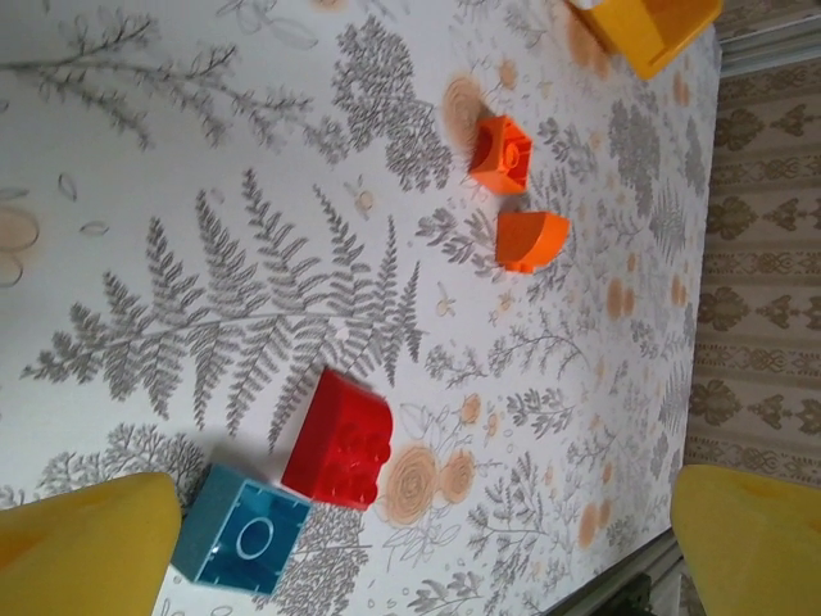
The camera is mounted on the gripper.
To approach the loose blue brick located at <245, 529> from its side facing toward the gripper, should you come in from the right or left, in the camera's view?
right

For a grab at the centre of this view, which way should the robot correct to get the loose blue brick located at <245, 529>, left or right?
left

